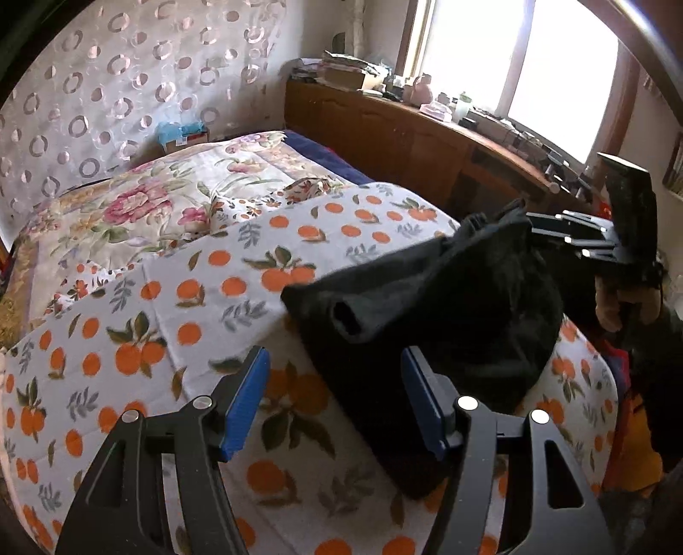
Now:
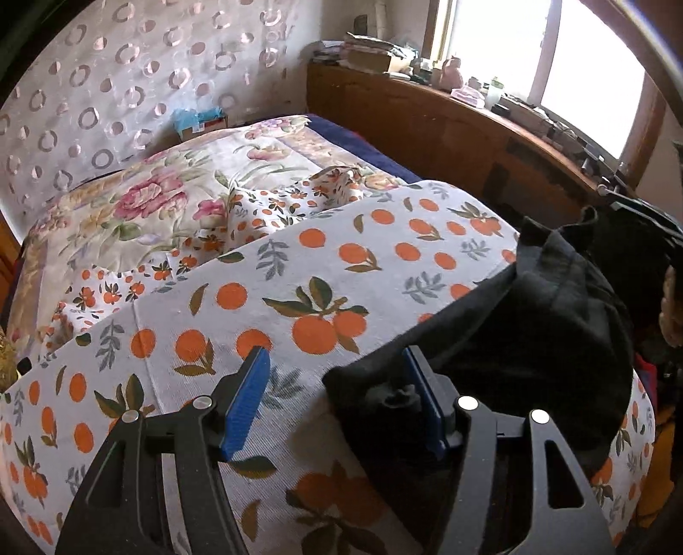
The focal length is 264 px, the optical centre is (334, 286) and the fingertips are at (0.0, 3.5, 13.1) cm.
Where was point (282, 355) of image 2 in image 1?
[254, 293]
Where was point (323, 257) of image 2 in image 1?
[286, 234]
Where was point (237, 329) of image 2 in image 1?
[222, 278]
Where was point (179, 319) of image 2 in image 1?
[180, 273]
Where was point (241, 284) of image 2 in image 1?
[226, 251]
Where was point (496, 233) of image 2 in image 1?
[431, 220]
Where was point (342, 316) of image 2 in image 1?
[297, 270]
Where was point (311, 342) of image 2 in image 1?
[274, 284]
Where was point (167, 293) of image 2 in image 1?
[170, 257]
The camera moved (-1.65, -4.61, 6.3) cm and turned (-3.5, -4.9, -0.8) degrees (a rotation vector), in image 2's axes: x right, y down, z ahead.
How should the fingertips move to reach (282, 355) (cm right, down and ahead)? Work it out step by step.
In image 1: (254, 293)
Lens distortion: small
Without the rotation = (254, 293) rotated by (3.5, 4.9, 0.8) degrees = (278, 276)
Parallax in y = 276 − 355 = -79 px
Pixels from centre = 276 − 286 = -10 px
Depth = (focal length × move down − pixels from centre × move ahead) / parallax = (264 × (-4.61) − (-10) × 6.3) / (-79) = (-1217.04 − (-63)) / (-79) = -1154.04 / (-79) = 14.6 cm
Right of the camera ≈ -3.0 cm
Down from the camera ≈ 4.0 cm
From the fingertips = (right, down, depth) − fingertips = (-3.0, 4.0, 14.6) − (0.0, 3.5, 13.1) = (-3.0, 0.5, 1.5) cm
Between the fingers? maybe
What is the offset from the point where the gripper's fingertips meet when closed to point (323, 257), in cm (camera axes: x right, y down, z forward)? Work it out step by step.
In image 1: (286, 234)
Lens distortion: small
Without the rotation = (286, 234) rotated by (3.5, 4.9, 0.8) degrees = (309, 217)
Parallax in y = 217 − 257 = -40 px
Pixels from centre = 217 − 286 = -69 px
Depth = (focal length × move down − pixels from centre × move ahead) / parallax = (264 × (-4.61) − (-69) × 6.3) / (-40) = (-1217.04 − (-434.7)) / (-40) = -782.34 / (-40) = 19.6 cm
Right of the camera = (x − centre x) × depth / focal length = (323 − 334) × 19.6 / 264 = -0.8 cm
Down from the camera = (y − centre y) × depth / focal length = (257 − 286) × 19.6 / 264 = -2.2 cm
From the fingertips = (right, down, depth) − fingertips = (-0.8, -2.2, 19.6) − (0.0, 3.5, 13.1) = (-0.8, -5.7, 6.5) cm
Between the fingers? no
